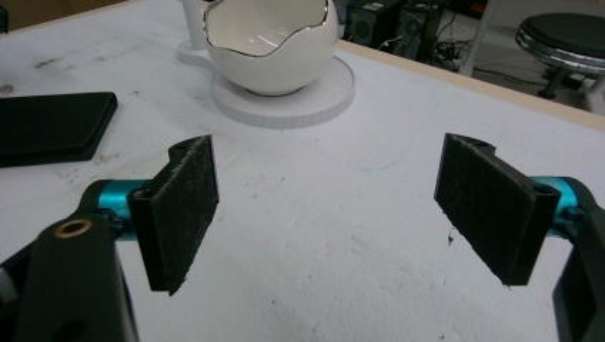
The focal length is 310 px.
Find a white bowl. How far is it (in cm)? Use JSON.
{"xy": [271, 37], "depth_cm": 36.3}
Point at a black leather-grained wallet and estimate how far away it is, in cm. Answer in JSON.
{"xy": [53, 124], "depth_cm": 28.5}
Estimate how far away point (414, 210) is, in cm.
24.2
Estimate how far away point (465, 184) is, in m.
0.099
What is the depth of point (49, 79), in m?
0.381
